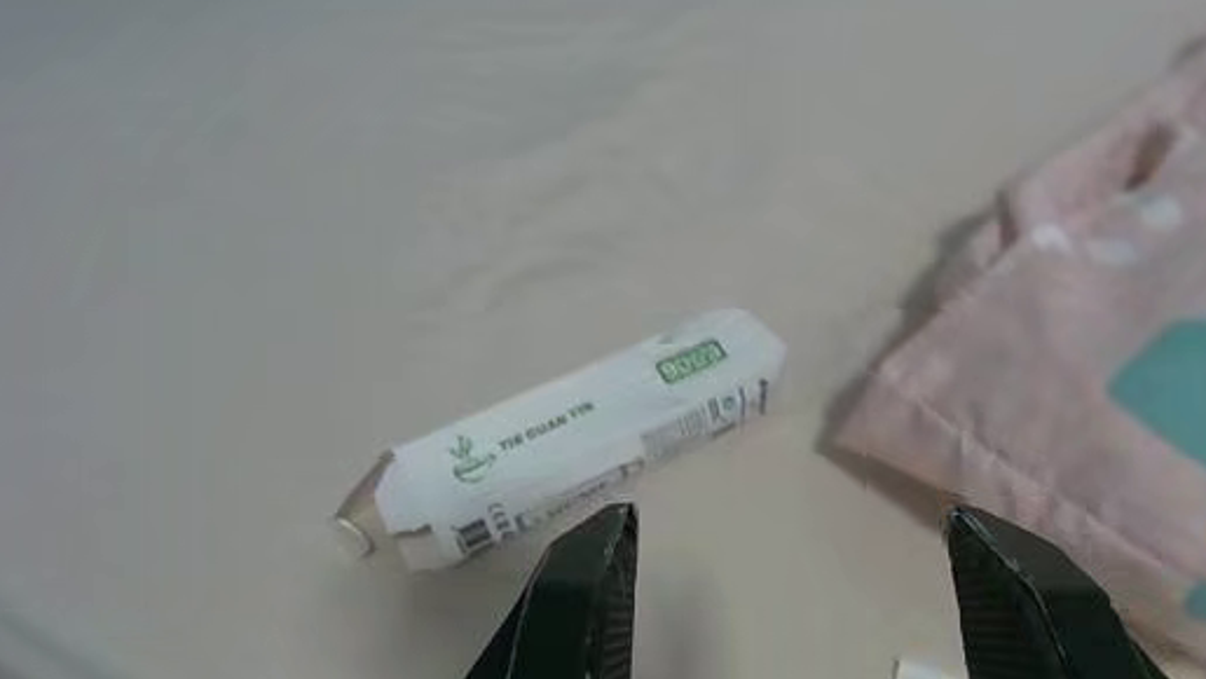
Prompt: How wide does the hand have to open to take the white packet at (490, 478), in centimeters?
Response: 4.3cm

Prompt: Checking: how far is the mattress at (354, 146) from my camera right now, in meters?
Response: 0.435m

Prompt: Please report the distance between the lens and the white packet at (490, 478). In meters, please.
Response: 0.314m

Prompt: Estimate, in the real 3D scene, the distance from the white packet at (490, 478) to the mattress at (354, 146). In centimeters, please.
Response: 21.0cm

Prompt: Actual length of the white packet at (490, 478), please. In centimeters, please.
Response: 17.1cm

